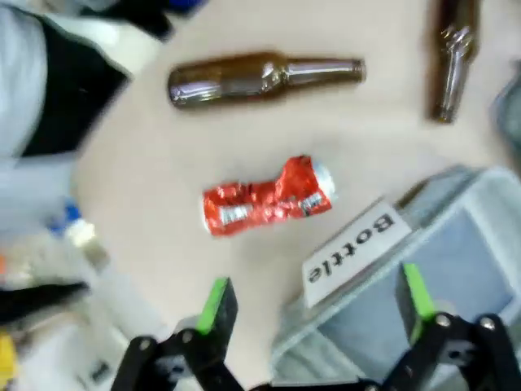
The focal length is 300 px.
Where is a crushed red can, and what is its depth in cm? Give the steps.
Location: (236, 207)
Endpoints: (204, 209), (332, 179)
Size in pixels = √((332 - 204)² + (209 - 179)²) = 131 px
Physical size ≈ 12.2 cm
Depth = focal length × physical size / size in pixels = 300 × 12.2 / 131 = 27.9 cm
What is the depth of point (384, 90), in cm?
27.5
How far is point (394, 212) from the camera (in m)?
0.249
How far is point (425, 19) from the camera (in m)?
0.252
